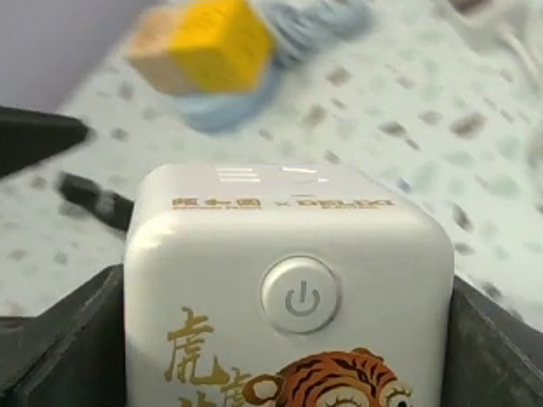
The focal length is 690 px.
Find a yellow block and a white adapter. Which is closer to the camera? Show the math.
Yellow block: at (221, 44), depth ~ 54.8 cm
White adapter: at (286, 296), depth ~ 11.1 cm
Comparison: 11.1 < 54.8
Closer: white adapter
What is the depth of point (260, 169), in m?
0.148
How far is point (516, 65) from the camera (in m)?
0.501
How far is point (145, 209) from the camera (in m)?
0.120
